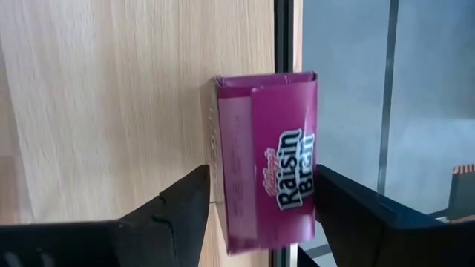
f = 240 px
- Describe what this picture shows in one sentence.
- A black gripper holds a small purple Raisin Bran box in front of a light wood-grain surface and a grey area with dark strips.
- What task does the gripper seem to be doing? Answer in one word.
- Grasping
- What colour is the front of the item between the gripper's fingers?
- It is purple.
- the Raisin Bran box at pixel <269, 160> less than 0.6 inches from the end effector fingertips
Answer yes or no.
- no
